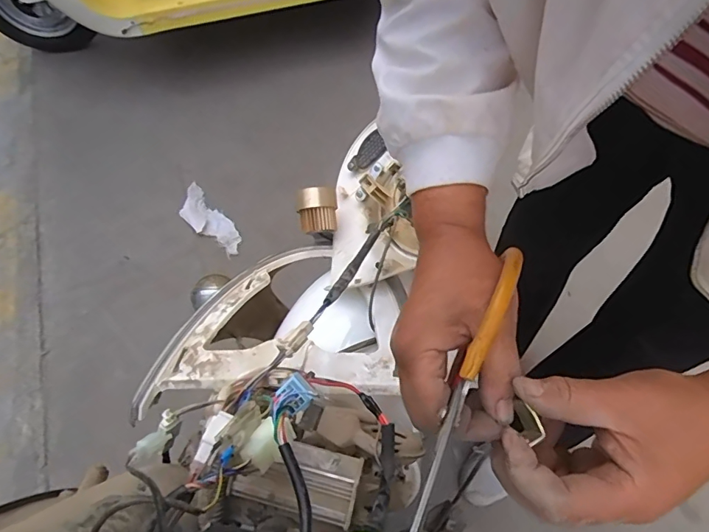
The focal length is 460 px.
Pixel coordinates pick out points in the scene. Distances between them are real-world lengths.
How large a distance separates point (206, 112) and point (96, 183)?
40.6cm

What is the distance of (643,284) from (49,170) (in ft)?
5.315

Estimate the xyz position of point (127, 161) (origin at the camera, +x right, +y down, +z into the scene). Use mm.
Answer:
(-719, -330, 1452)

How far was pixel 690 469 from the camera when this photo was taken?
22.6 cm

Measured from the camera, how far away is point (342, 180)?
2.318 ft

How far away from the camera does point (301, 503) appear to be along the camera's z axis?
0.775 ft

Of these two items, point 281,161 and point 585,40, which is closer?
point 585,40

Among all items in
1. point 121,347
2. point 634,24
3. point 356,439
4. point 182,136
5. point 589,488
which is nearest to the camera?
point 634,24

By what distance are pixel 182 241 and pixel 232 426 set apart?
1.065 m

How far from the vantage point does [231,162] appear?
1497 millimetres

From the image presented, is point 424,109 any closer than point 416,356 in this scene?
No

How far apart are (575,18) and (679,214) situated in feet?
1.445

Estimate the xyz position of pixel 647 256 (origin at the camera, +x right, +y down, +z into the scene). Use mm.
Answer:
(392, -13, 615)

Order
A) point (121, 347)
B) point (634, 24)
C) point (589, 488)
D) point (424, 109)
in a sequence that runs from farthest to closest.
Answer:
point (121, 347)
point (424, 109)
point (589, 488)
point (634, 24)

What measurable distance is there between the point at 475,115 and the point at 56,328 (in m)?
1.191

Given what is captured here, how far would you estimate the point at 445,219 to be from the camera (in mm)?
289

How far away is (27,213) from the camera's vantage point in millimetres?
1341

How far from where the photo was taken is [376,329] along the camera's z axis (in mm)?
490

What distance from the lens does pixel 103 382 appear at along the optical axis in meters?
1.064

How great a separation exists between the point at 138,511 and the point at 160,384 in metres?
0.204

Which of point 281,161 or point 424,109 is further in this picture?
point 281,161

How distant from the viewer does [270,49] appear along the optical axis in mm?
1498

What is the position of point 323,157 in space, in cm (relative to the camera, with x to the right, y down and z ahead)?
(-10.2, -36.4, 153.6)
